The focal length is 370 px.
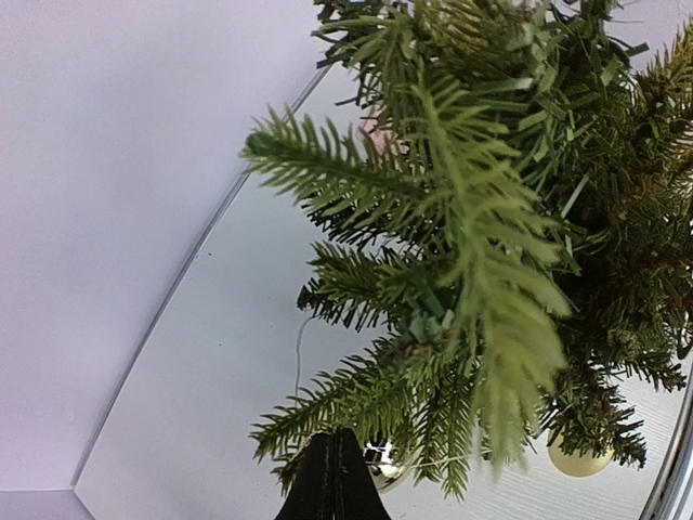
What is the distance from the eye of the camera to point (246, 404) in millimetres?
428

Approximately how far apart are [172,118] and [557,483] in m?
0.646

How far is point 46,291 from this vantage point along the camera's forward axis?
0.351 m

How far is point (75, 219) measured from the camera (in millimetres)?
363

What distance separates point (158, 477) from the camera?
409mm

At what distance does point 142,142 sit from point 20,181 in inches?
6.56

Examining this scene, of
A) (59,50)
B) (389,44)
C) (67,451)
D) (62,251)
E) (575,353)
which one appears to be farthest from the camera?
(67,451)

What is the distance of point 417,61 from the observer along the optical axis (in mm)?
61

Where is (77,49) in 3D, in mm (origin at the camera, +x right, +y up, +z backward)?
(-275, 217, -282)

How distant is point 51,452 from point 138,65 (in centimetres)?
56.8

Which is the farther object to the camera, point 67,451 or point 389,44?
point 67,451

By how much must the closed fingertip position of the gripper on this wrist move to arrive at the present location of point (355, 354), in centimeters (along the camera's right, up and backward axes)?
(2.2, -6.4, -32.4)

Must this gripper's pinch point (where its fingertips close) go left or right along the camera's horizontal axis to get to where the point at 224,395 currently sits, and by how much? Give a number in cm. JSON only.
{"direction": "left", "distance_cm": 14.5}

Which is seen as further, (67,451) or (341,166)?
(67,451)

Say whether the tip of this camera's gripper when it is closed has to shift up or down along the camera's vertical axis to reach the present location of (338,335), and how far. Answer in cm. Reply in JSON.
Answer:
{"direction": "down", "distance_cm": 4.5}

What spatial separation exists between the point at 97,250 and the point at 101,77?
0.215 m

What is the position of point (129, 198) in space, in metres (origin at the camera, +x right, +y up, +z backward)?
(-0.269, 0.072, -0.424)

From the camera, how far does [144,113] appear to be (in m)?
0.396

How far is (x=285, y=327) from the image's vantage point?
0.457m

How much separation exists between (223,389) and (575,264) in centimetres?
44.8

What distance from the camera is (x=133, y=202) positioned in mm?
432

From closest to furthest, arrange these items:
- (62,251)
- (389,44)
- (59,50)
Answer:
(389,44)
(59,50)
(62,251)

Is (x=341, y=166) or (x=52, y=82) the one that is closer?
(x=341, y=166)

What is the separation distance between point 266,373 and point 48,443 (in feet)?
1.234

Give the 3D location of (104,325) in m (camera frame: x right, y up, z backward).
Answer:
(-0.330, -0.102, -0.447)

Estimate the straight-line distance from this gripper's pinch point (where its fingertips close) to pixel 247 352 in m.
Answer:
0.388

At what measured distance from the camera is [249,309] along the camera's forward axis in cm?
47.9
